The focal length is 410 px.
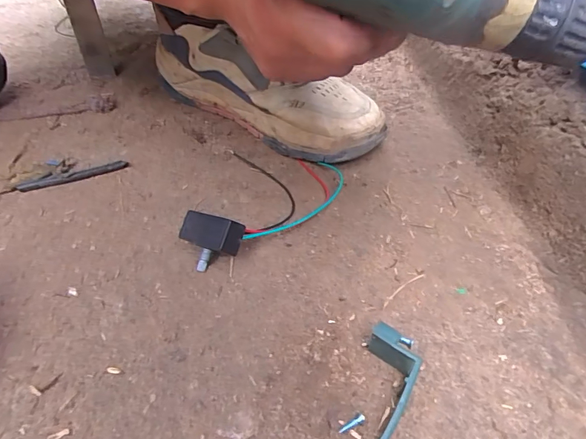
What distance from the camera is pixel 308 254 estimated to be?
0.31 metres

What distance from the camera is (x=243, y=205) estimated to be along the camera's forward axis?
0.35 meters

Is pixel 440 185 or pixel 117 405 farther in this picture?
pixel 440 185

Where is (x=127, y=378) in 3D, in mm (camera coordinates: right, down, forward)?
(-93, 90, 236)

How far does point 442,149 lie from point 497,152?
0.06m

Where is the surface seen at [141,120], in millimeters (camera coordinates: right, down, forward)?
(-158, -104, 428)

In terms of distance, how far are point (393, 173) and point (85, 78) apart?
1.256 ft

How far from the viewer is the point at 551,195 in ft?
1.00

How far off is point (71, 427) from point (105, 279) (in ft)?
0.31

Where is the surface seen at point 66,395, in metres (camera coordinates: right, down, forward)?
(-0.123, 0.096, 0.229)

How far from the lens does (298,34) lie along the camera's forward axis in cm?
21.1

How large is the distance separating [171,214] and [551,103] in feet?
1.05

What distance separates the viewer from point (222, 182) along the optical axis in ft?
1.20

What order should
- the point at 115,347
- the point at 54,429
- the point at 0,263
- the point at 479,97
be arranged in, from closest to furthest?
the point at 54,429, the point at 115,347, the point at 0,263, the point at 479,97

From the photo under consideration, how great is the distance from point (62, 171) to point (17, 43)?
1.078 feet

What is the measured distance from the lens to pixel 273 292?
282 millimetres

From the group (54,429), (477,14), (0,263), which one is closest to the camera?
(477,14)

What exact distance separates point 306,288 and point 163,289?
9.8 centimetres

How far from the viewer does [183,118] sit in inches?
17.27

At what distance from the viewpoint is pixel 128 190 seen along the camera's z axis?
1.147 feet

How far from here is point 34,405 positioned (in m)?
0.22

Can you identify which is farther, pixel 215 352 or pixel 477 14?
pixel 215 352

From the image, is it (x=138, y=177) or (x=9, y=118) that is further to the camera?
(x=9, y=118)
